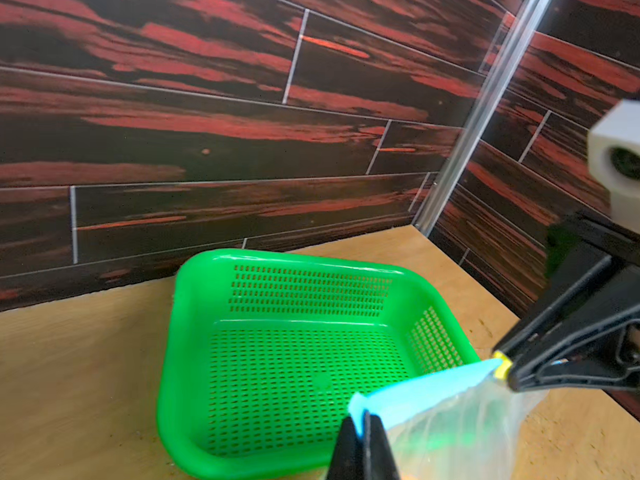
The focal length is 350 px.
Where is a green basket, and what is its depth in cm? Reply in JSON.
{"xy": [294, 330], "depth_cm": 51.1}
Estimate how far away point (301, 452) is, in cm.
30.0
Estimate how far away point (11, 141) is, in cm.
30.7
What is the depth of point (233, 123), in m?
0.447
